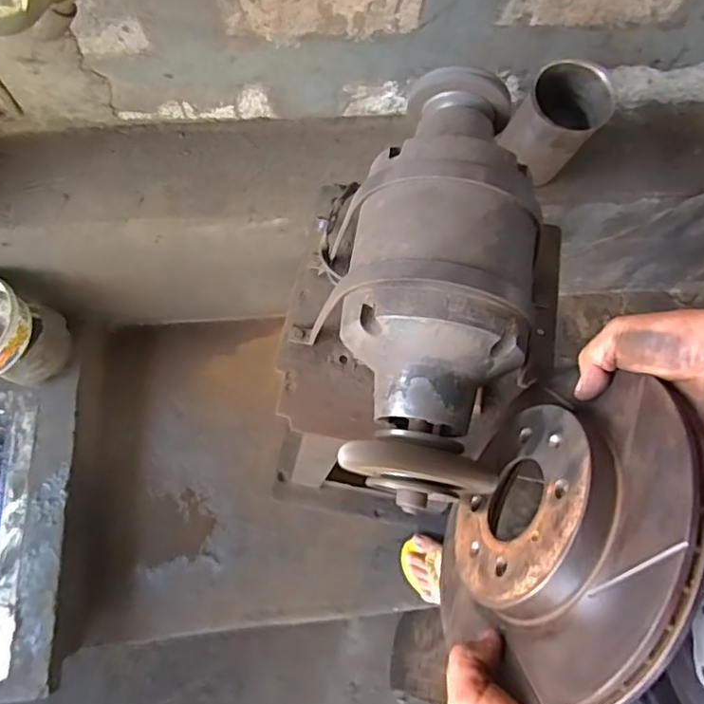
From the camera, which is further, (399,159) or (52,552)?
(52,552)

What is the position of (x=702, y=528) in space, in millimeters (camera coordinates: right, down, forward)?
(196, 96, 344)

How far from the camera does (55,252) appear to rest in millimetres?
1044

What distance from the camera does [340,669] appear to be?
6.431 ft

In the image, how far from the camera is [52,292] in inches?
46.71

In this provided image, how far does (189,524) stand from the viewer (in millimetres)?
1296

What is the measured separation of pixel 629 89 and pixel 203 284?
944mm

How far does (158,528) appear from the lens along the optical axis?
4.186 ft

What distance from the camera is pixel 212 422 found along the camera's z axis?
137.4 centimetres

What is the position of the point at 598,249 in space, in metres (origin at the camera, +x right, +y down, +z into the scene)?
(0.511, -0.219, 1.199)

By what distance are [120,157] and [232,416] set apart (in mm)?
652

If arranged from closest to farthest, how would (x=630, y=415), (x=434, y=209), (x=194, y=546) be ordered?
1. (x=630, y=415)
2. (x=434, y=209)
3. (x=194, y=546)

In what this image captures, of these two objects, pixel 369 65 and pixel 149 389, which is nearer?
pixel 369 65

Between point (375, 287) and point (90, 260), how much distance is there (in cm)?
83.0

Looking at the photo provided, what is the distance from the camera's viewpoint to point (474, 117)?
0.536 metres

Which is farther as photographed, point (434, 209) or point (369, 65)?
point (369, 65)

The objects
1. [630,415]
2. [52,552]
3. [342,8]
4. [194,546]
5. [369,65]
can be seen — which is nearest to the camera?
[630,415]

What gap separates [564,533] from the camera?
385 millimetres

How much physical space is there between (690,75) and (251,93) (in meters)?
0.763

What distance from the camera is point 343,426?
2.087 feet

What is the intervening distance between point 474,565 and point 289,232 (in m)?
0.726

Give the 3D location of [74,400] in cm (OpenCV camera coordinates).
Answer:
(-58.3, 9.6, 122.8)

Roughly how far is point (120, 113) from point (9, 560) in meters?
0.870
